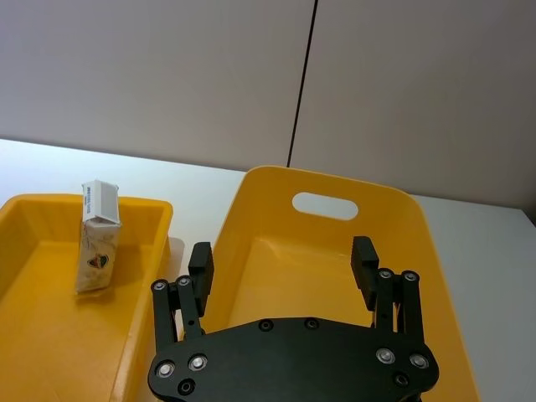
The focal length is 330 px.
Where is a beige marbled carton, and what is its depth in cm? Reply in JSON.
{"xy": [99, 239], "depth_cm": 31.8}
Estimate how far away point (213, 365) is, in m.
0.11
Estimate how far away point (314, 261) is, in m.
0.44
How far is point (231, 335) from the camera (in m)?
0.12
